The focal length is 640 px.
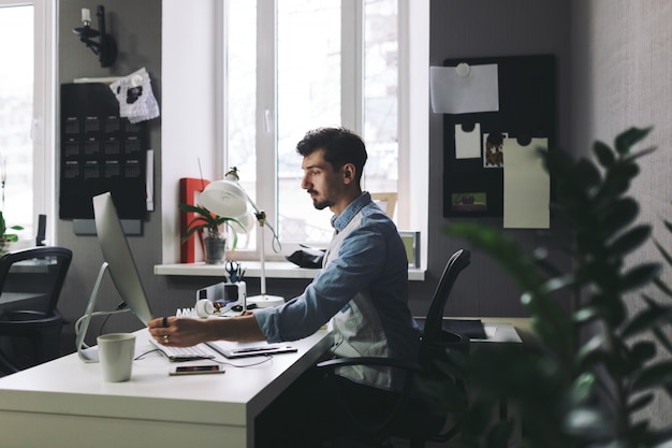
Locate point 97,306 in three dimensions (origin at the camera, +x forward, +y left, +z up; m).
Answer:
(3.11, 1.17, -0.40)

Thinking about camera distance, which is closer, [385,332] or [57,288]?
[385,332]

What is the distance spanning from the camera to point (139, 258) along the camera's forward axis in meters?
3.06

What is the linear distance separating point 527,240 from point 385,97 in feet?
3.60

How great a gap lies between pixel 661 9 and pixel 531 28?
132 centimetres

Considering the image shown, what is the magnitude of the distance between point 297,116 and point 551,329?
9.47 feet

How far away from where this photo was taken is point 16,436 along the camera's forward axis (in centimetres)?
139

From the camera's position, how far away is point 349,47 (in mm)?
3238

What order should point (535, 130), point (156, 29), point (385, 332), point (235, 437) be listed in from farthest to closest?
point (156, 29), point (535, 130), point (385, 332), point (235, 437)

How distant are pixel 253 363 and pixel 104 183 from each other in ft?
5.98

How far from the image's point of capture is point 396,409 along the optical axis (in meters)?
1.62

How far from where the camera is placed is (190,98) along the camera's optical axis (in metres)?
3.23

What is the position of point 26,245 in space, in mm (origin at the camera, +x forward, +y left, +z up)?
(3385, 1648, -114)

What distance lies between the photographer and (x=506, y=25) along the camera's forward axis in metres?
2.58

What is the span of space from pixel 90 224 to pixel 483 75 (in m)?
1.97

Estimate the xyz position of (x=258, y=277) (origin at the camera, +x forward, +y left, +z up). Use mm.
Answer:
(2906, 356, -245)

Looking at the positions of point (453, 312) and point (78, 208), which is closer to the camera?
point (453, 312)

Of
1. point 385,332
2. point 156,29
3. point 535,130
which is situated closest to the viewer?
point 385,332

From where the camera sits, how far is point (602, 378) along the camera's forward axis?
199 cm

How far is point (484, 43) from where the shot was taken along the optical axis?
2.60 metres

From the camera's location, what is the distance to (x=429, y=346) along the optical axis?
1.63m

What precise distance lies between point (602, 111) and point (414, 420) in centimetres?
109

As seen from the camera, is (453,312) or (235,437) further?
(453,312)
